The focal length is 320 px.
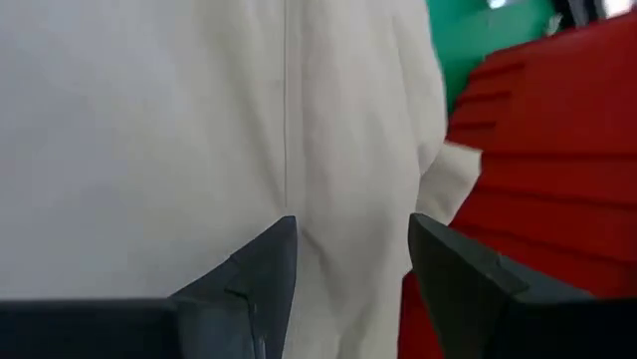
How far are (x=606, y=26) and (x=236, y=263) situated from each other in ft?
1.069

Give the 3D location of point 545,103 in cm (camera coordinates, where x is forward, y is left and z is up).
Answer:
(24.6, -17.6, 5.9)

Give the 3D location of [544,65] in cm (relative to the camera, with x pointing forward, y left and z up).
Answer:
(27.0, -19.3, 9.7)

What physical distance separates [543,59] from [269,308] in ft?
1.052

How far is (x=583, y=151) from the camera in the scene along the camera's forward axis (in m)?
0.202

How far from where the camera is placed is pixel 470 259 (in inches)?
2.78

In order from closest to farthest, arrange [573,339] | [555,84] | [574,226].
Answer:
[573,339] < [574,226] < [555,84]

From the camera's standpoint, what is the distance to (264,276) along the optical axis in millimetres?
68

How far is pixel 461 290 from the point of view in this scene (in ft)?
0.235

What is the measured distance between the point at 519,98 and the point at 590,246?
0.490ft

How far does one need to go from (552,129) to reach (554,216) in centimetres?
7.3

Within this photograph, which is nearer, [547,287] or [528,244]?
[547,287]

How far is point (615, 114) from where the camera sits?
0.655 feet

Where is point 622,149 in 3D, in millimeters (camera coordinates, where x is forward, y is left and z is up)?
(184, -176, 18)

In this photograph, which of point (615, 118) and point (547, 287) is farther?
point (615, 118)

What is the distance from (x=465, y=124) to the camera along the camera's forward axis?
0.999 feet

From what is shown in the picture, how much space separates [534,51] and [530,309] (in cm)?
32.2

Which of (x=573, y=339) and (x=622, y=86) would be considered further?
(x=622, y=86)

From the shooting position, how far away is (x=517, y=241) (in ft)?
0.657

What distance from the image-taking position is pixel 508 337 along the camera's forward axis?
0.057m

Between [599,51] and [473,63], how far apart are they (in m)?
0.123

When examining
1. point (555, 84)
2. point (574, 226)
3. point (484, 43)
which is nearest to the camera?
point (574, 226)

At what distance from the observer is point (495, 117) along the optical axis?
281 mm
